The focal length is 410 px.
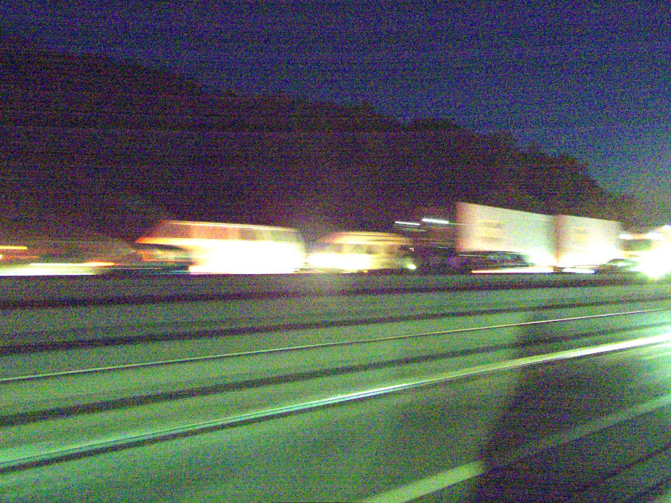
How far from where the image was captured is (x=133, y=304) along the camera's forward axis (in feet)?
7.16

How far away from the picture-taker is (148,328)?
2.17 metres

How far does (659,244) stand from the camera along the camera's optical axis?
112 feet

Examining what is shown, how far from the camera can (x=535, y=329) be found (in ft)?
12.9

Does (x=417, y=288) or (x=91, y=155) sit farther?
(x=91, y=155)

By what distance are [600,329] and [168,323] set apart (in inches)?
186

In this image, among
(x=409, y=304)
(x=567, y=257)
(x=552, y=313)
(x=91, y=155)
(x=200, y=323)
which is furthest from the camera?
(x=91, y=155)

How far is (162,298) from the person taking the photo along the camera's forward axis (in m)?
2.34

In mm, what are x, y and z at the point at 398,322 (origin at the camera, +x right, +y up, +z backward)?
(461, -501, -3046)

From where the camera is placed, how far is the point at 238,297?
8.43ft

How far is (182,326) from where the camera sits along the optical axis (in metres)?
2.25

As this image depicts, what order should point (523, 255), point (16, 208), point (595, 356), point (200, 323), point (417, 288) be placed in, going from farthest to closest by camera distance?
point (16, 208)
point (523, 255)
point (595, 356)
point (417, 288)
point (200, 323)

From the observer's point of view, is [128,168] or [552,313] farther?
[128,168]

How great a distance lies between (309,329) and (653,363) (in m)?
5.39

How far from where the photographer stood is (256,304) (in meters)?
2.41

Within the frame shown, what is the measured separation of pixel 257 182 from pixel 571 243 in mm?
55040

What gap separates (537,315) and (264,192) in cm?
6997

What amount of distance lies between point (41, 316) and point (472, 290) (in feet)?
10.5

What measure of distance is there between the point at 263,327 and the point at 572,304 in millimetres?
3457

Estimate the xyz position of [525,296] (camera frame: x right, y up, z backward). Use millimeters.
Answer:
(1742, -400, -3855)

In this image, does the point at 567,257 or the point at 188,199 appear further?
the point at 188,199

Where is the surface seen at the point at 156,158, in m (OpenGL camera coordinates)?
(-29.16, 14.51, -66.31)

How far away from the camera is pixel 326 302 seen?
2.69 m
